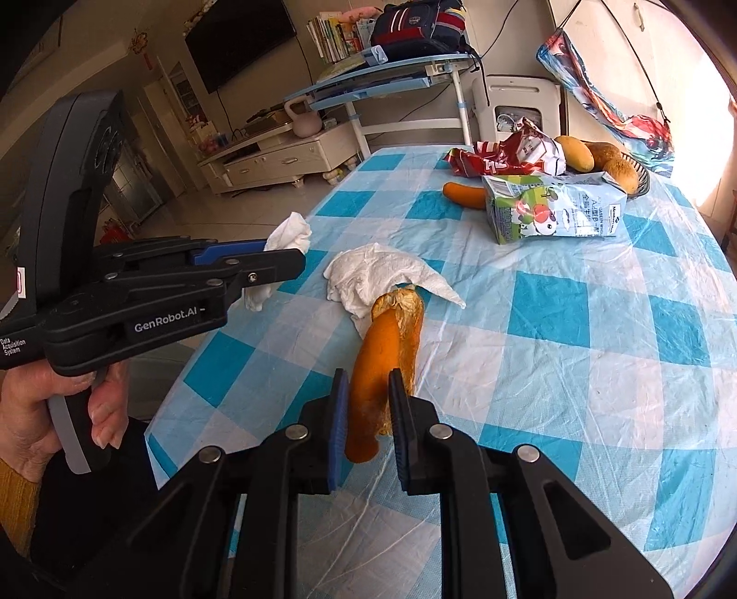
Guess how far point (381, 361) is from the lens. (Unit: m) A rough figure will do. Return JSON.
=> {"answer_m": 0.13}
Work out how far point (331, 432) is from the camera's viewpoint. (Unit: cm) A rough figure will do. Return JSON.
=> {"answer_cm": 8}
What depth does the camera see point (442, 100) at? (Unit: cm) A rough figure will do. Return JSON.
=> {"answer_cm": 108}
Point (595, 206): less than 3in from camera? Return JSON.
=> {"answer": false}
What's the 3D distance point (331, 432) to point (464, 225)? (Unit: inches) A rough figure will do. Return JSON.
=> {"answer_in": 8}
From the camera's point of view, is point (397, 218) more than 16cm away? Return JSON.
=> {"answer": true}
